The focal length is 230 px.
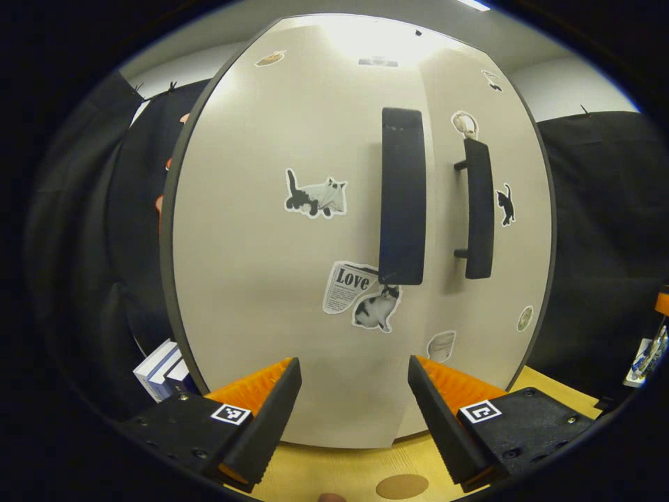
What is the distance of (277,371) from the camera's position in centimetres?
12.8

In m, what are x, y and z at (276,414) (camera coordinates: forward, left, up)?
(0.087, 0.035, -0.100)

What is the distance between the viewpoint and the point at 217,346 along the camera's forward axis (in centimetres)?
22.9

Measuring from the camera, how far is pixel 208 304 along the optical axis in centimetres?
22.2

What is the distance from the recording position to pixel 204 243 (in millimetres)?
214

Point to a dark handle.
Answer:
[403, 195]

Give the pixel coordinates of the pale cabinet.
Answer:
(259, 279)

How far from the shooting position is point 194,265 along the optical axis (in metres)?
0.215

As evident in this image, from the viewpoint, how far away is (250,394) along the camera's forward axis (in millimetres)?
93

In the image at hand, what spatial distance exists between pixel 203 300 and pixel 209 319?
1.07 inches

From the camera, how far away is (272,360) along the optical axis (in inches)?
9.38

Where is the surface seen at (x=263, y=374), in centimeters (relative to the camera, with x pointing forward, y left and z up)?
(12.1, 4.9, -9.1)

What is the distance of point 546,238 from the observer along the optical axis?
0.918ft
